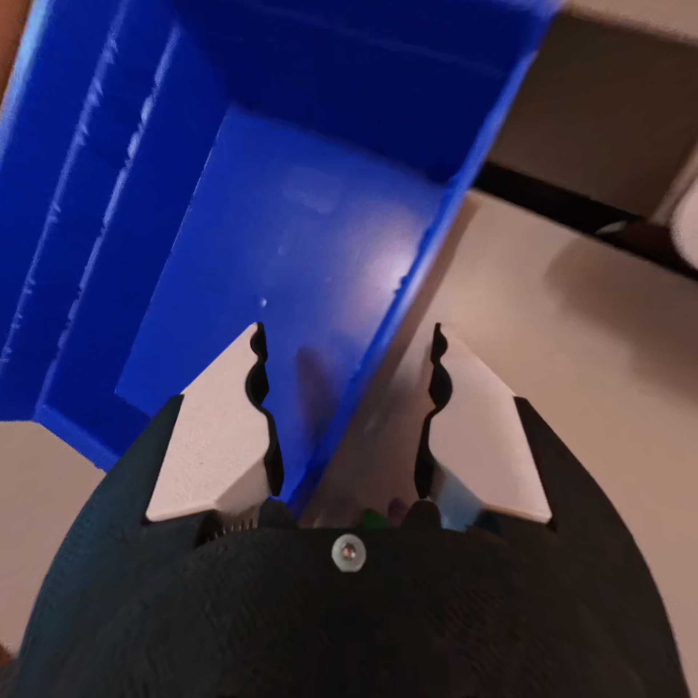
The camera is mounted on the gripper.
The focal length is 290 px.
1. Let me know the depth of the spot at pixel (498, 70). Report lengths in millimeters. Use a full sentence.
Relative to the camera, the spot at pixel (498, 70) sits at a depth of 113 millimeters.
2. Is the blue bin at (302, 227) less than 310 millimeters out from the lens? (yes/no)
yes
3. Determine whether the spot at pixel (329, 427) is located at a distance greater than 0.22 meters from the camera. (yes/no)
no
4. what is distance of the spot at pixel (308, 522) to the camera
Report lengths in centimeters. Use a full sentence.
Looking through the camera, the spot at pixel (308, 522) is about 22.4 centimeters away.
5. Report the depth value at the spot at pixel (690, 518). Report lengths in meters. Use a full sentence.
The spot at pixel (690, 518) appears at a camera distance of 0.171 meters.
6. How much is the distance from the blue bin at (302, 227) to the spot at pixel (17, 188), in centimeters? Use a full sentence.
A string stretched from the blue bin at (302, 227) to the spot at pixel (17, 188) would measure 15.3 centimeters.
